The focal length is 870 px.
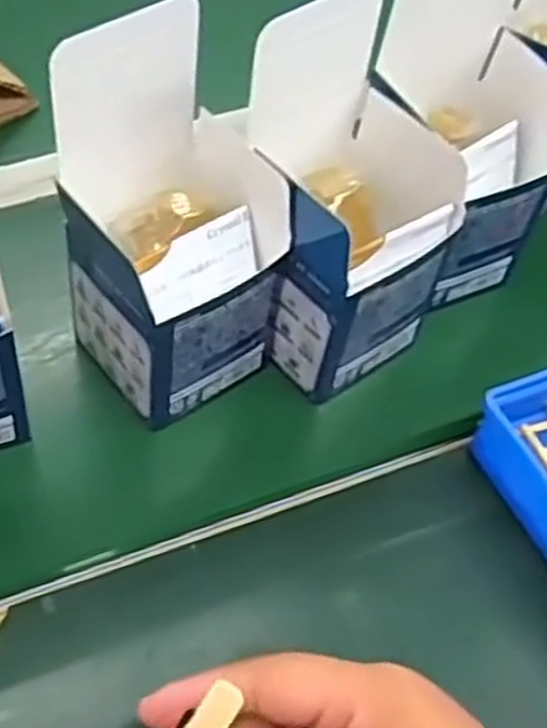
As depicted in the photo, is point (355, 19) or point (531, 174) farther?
point (531, 174)

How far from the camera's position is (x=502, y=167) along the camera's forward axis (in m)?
0.511

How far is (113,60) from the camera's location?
381mm

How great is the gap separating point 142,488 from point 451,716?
265 millimetres

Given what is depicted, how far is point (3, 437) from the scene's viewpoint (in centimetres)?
43.6

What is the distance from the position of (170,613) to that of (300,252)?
0.182m

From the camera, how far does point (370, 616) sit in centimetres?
40.8

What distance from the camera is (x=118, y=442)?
0.519 m

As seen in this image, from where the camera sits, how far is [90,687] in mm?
382

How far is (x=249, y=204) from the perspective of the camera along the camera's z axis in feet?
1.442

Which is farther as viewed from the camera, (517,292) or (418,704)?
(517,292)

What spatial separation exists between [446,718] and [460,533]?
151 millimetres

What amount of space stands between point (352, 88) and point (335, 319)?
0.388 feet

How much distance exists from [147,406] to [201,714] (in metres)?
0.186

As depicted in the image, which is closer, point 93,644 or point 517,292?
point 93,644

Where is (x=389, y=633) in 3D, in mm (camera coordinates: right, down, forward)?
(52, 125, 406)

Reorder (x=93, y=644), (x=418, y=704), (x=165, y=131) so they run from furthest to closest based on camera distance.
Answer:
(x=165, y=131) → (x=93, y=644) → (x=418, y=704)

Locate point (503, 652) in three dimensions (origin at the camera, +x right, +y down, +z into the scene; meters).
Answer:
(0.104, 0.132, 0.410)

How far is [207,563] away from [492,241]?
244 millimetres

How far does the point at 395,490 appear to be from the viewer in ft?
1.459

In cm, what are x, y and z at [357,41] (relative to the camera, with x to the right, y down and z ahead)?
(3.9, -15.6, 43.4)

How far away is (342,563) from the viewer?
41.7cm

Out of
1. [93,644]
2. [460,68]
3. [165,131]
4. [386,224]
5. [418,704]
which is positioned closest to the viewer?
[418,704]
